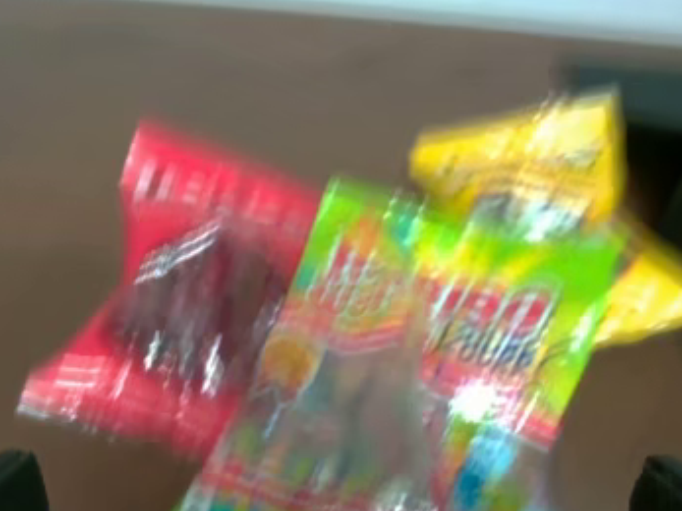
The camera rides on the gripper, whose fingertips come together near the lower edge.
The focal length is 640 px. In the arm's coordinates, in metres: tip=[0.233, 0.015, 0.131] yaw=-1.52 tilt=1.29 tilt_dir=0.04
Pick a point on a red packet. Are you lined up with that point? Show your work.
Red packet: at (146, 380)
Spot straight below the gripper: below the image
Error right in the image: about -0.064 m
Error up in the image: about 0.098 m
Image right, in the arm's axes = (cos(yaw), sin(yaw)) = (cos(-1.52), sin(-1.52)) = (0.051, -0.999)
Image up, in the arm's axes = (-sin(yaw), cos(yaw)) = (0.999, 0.051)
Move = error right * image right + error up * image up = -0.064 * (0.051, -0.999) + 0.098 * (0.999, 0.051) = (0.095, 0.069) m
New position = tip + move = (0.233, 0.015) + (0.095, 0.069) = (0.328, 0.084) m
Length of the move = sqrt(0.095^2 + 0.069^2) = 0.117 m
Lined up (within 0.02 m)? 0.117 >= 0.02, so no
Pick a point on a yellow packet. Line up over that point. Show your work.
Yellow packet: at (521, 170)
Spot straight below the gripper: below the image
Error right in the image: about 0.108 m
Error up in the image: about 0.244 m
Image right, in the arm's axes = (cos(yaw), sin(yaw)) = (cos(-1.52), sin(-1.52)) = (0.051, -0.999)
Image up, in the arm's axes = (-sin(yaw), cos(yaw)) = (0.999, 0.051)
Move = error right * image right + error up * image up = 0.108 * (0.051, -0.999) + 0.244 * (0.999, 0.051) = (0.249, -0.095) m
New position = tip + move = (0.233, 0.015) + (0.249, -0.095) = (0.482, -0.080) m
Length of the move = sqrt(0.249^2 + (-0.095)^2) = 0.267 m
Lined up already (within 0.02 m)? 0.267 >= 0.02, so no
